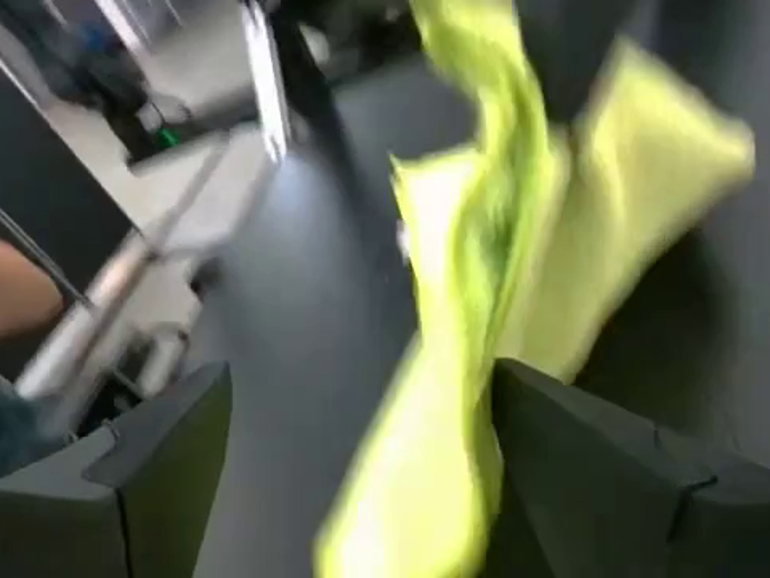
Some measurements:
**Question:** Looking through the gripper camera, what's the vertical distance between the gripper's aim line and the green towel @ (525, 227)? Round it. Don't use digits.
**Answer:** one inch up

